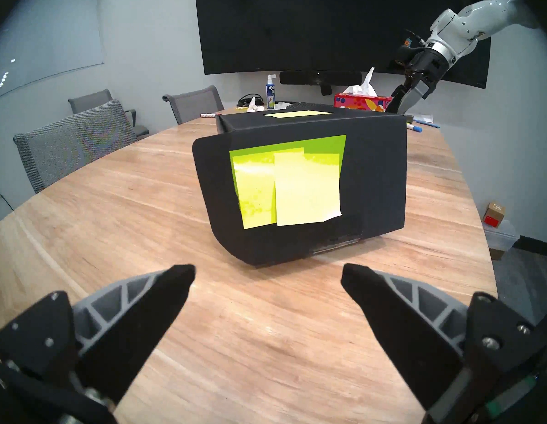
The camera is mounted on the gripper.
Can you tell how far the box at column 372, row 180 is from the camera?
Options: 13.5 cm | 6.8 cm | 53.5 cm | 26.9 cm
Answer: 26.9 cm
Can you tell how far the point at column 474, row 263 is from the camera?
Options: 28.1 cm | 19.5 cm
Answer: 28.1 cm
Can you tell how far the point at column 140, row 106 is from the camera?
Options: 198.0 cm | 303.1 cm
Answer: 198.0 cm
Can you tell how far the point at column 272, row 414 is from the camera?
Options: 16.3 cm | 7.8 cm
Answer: 16.3 cm
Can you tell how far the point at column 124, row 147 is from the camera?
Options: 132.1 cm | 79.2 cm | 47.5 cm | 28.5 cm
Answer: 79.2 cm
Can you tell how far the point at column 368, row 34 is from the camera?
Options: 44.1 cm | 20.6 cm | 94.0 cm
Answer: 94.0 cm
